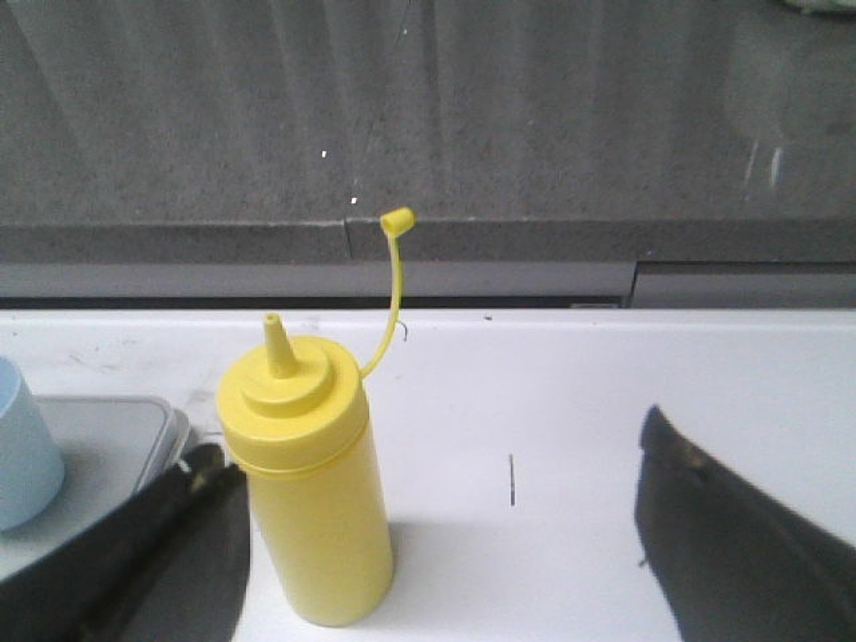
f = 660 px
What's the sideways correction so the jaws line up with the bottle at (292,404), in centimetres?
5.5 cm to the left.
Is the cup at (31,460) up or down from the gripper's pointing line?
Down.
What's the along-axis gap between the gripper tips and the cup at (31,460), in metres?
0.196 m.
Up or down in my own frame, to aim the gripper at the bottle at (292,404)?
Down.
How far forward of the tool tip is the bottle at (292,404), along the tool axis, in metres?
0.129 m.
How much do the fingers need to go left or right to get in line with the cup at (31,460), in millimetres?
209 mm to the left.
